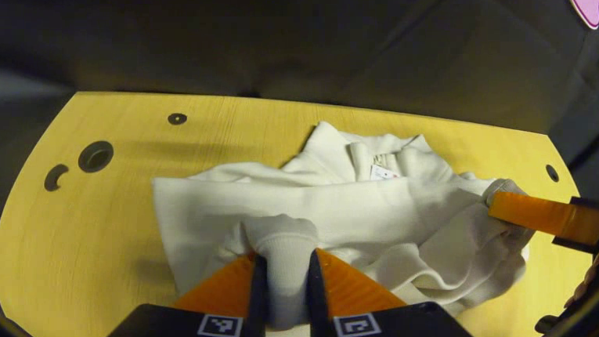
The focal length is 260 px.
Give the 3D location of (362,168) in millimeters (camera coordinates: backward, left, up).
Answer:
(-291, -74, -1)

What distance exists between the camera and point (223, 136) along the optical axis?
0.304 m

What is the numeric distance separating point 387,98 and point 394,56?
0.305 ft

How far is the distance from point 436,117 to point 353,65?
217 millimetres

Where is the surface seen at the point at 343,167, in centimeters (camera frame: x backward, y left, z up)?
(-29.6, -5.2, 0.1)

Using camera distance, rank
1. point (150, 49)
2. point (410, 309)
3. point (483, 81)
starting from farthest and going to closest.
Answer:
point (483, 81)
point (150, 49)
point (410, 309)

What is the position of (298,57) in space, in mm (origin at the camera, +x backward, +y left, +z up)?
(-252, 0, 138)

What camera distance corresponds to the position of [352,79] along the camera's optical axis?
29.0cm

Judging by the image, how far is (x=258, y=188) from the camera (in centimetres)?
22.9

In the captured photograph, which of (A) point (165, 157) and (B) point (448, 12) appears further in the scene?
(A) point (165, 157)

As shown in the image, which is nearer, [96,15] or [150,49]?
[96,15]

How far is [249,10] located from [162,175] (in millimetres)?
221

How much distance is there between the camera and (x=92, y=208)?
0.214m

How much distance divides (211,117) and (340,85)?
0.179m

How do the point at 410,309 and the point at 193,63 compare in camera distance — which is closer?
the point at 410,309

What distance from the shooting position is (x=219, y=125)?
0.313 metres

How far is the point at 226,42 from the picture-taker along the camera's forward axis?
223mm

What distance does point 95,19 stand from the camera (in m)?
0.151

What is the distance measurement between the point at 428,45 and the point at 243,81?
23.1 cm

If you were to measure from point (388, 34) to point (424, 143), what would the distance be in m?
0.192

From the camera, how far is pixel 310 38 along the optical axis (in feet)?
0.730

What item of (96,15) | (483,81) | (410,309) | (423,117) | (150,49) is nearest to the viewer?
(410,309)

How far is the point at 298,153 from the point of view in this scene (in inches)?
11.98
